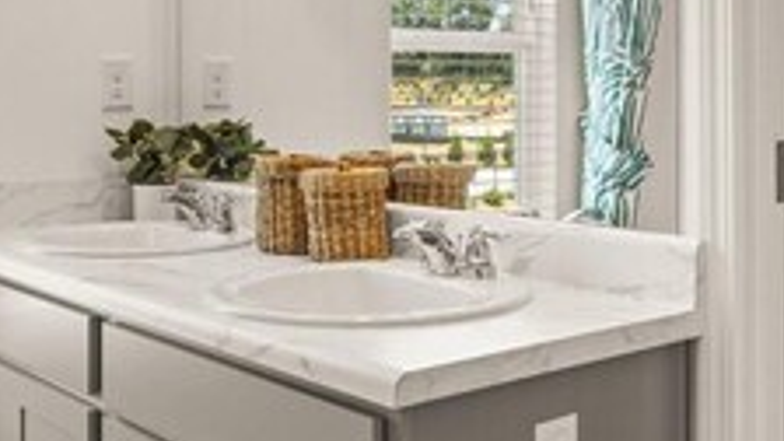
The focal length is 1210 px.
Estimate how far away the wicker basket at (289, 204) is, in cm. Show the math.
Edge pixels: (294, 154), (294, 256)
Physical size ≈ 20.2 cm
Size in pixels = 256 − 154 = 102 px
Distance = focal length × physical size ÷ size in pixels = 1210 × 20.2 ÷ 102 = 239.6 cm
